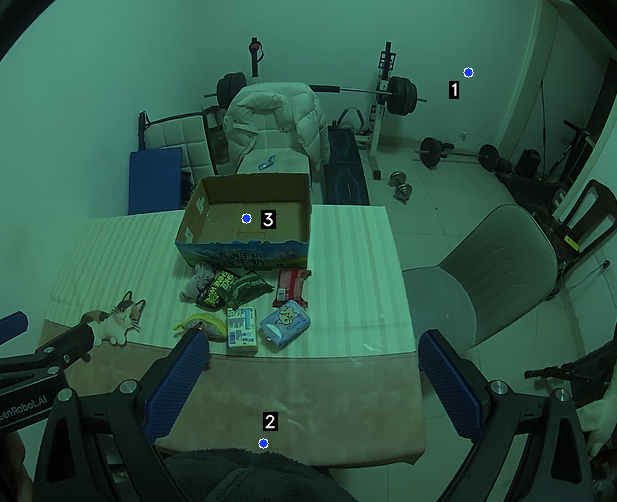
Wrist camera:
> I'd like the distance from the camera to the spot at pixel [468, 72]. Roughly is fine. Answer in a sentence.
Measured from the camera, the spot at pixel [468, 72] is 1412 millimeters away.
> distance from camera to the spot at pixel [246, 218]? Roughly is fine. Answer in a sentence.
The spot at pixel [246, 218] lies at roughly 717 millimeters from the camera.
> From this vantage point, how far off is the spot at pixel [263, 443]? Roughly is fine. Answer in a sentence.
From where the picture was taken, the spot at pixel [263, 443] is about 402 millimeters away.
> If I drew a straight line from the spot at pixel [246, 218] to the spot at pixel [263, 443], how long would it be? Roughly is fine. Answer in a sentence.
As the crow flies, the spot at pixel [246, 218] to the spot at pixel [263, 443] is 571 millimeters.
